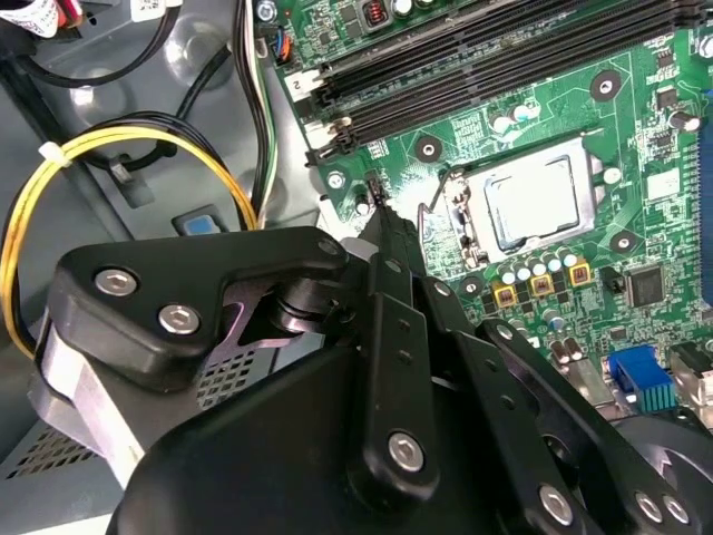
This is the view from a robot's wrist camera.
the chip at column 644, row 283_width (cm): 1.7
